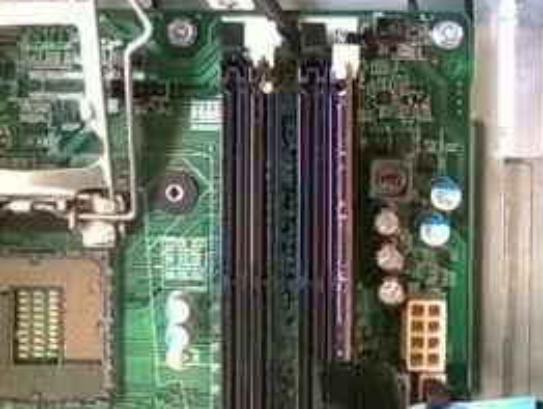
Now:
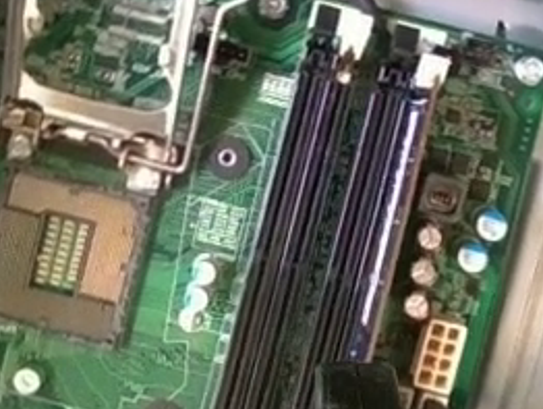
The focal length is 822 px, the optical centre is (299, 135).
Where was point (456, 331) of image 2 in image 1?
[436, 306]
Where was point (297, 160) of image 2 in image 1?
[241, 179]
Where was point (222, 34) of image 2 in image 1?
[137, 74]
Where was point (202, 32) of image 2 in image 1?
[115, 77]
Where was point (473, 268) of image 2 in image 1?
[438, 241]
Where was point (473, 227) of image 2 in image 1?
[429, 201]
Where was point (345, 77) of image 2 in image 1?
[267, 87]
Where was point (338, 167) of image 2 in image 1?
[284, 175]
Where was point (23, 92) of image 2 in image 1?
out of view
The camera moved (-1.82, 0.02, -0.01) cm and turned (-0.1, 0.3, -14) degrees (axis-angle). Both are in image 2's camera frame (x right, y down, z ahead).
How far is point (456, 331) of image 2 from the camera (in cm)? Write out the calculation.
Match in image 1: (436, 306)
Lens distortion: small
Corrected for the turn = (436, 306) rotated by (0.1, -0.3, 14) degrees = (386, 332)
Shift in x = 386 - 456 = -70 px
Pixels from centre = 386 - 299 = 87 px
Depth = (focal length * move right - pixels from centre * move ahead) / shift = (822 * (-1.82) - 87 * (-0.01)) / (-70) = (-1496.04 - (-0.87)) / (-70) = -1495.17 / (-70) = 21.4 cm
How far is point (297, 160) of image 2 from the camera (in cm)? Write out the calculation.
Match in image 1: (241, 179)
Lens distortion: small
Corrected for the turn = (241, 179) rotated by (0.1, -0.3, 14) degrees = (228, 162)
Shift in x = 228 - 297 = -69 px
Pixels from centre = 228 - 299 = -71 px
Depth = (focal length * move right - pixels from centre * move ahead) / shift = (822 * (-1.82) - (-71) * (-0.01)) / (-69) = (-1496.04 - 0.71) / (-69) = -1496.75 / (-69) = 21.7 cm
